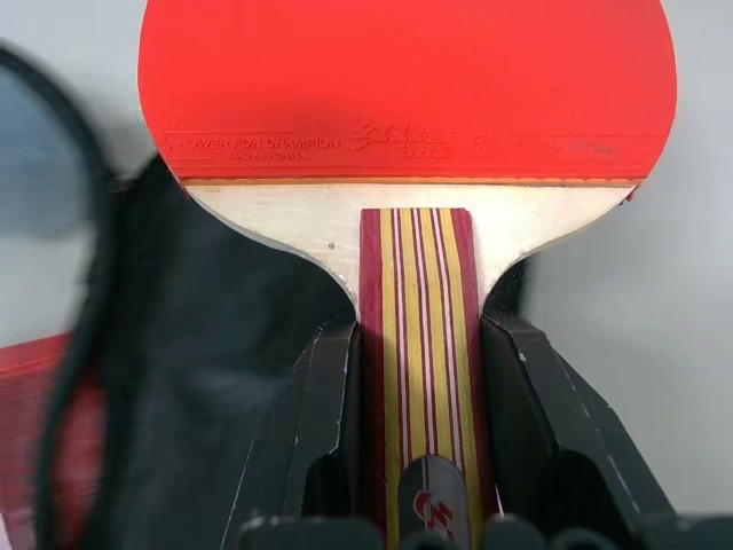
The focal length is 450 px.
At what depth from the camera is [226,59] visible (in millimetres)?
110

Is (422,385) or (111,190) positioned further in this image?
(111,190)

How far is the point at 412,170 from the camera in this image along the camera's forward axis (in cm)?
10.7

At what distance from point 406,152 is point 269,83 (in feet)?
0.12

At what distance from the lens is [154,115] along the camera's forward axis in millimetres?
108

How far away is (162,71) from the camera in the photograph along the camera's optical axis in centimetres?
10.9

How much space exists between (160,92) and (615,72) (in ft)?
0.38

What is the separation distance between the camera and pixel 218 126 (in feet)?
0.35

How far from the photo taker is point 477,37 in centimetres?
11.3

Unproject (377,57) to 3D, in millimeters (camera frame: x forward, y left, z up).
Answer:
(111, -4, 54)

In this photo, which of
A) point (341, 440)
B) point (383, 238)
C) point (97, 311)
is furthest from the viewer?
point (97, 311)

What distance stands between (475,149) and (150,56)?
0.08 meters

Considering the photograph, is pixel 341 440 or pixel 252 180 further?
pixel 252 180

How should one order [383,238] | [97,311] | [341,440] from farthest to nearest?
[97,311] → [383,238] → [341,440]

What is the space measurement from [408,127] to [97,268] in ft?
0.49

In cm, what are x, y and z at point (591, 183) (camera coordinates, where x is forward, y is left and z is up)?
(10.9, -5.6, 2.2)

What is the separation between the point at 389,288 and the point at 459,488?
3.8 cm

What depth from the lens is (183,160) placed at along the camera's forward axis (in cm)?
10.6

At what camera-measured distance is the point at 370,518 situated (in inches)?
2.90

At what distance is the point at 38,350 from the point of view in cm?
17.8

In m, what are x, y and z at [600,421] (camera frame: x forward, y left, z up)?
(0.062, -0.033, -0.020)

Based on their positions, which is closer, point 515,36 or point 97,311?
point 515,36
